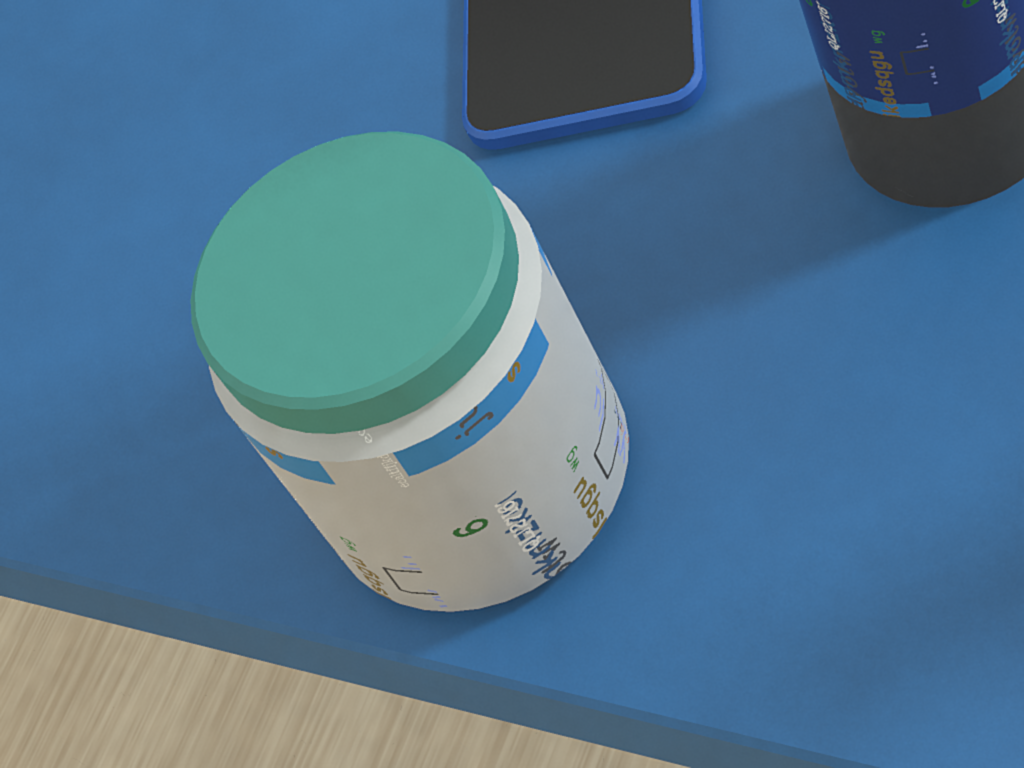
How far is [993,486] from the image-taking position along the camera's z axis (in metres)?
0.586

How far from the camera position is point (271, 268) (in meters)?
0.557

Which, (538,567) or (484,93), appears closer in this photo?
(538,567)

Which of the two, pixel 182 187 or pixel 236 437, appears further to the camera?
pixel 182 187

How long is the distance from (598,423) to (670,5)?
0.525 ft

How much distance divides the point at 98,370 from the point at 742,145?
0.662 feet

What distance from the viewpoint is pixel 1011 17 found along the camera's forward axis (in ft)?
1.921

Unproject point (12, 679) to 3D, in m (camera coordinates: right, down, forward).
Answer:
(-0.373, 0.221, 1.750)

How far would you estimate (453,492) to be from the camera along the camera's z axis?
0.561m

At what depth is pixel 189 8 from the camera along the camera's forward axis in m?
0.770

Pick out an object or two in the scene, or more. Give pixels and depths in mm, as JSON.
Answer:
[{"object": "jar", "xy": [411, 370], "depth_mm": 529}]

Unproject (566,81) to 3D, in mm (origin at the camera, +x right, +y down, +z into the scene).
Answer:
(16, -89, 690)

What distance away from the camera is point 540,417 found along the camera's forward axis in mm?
564

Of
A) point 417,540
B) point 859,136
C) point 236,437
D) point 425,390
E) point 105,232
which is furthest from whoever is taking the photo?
point 105,232

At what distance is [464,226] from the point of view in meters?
0.546

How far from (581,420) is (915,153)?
4.66 inches

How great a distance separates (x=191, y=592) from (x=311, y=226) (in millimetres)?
133

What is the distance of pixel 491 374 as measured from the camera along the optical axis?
1.783 ft
